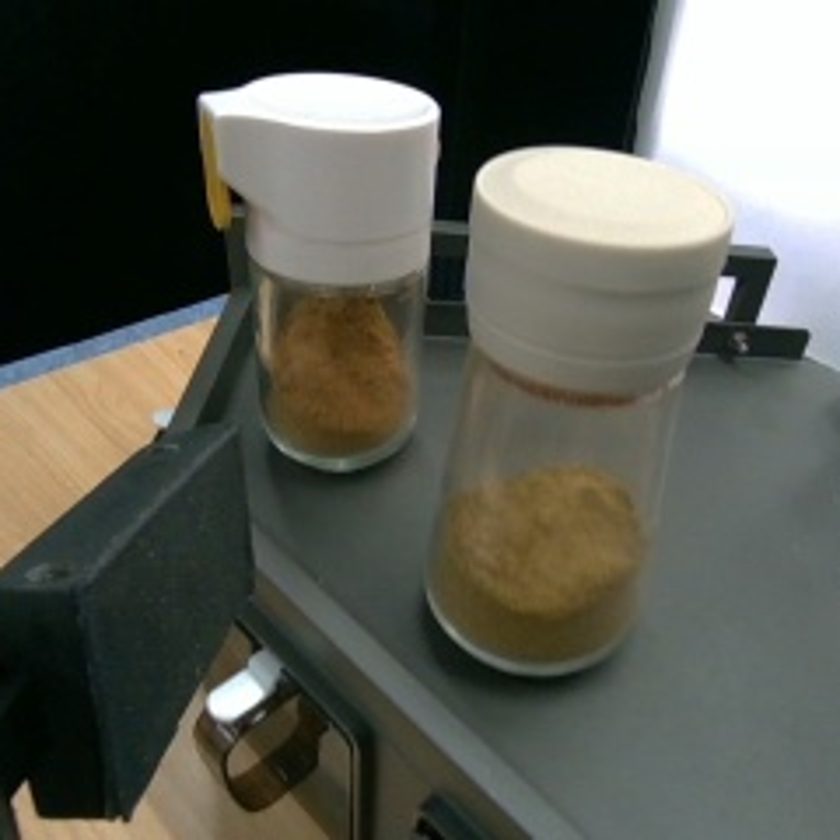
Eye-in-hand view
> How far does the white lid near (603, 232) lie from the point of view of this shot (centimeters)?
13.5
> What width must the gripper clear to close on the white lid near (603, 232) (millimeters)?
47
